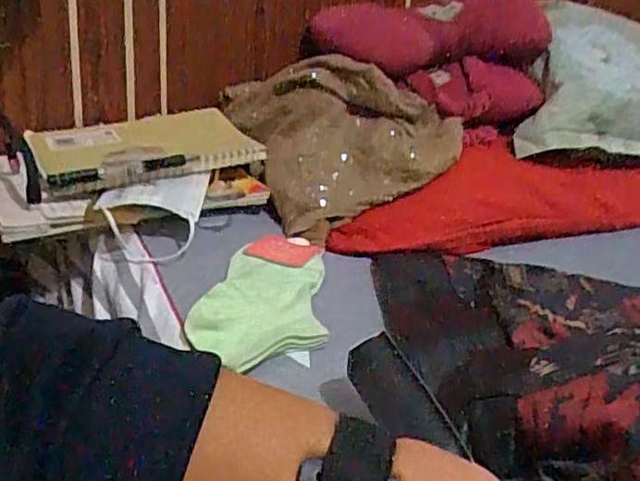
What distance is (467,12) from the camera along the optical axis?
811 millimetres

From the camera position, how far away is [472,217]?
0.70 m

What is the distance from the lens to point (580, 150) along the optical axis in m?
0.83

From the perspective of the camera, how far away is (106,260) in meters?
0.56

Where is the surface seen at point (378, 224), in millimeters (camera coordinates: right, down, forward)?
(60, -16, 656)

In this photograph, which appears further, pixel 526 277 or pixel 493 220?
pixel 493 220

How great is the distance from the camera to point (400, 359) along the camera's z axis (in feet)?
1.30

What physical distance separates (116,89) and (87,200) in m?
0.12

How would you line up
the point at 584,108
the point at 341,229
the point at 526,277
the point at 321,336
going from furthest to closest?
the point at 584,108 → the point at 341,229 → the point at 526,277 → the point at 321,336

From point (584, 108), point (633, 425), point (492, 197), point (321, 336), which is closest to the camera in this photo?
point (633, 425)

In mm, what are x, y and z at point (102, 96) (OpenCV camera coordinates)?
(-212, -140, 629)

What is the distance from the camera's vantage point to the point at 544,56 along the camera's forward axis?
891 mm

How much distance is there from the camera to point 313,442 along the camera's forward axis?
0.23 metres

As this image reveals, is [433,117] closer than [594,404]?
No

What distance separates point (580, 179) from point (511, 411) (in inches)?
21.98

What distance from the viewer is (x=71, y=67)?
60.6cm

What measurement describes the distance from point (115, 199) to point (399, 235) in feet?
0.90

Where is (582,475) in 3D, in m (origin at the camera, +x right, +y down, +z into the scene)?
(0.129, 0.116, 0.317)

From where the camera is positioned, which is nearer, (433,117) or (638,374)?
(638,374)

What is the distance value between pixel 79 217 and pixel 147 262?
68 mm

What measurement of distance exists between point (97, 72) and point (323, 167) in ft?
0.77

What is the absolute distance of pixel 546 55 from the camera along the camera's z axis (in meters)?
0.89

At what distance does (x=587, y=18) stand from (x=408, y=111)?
34.4cm
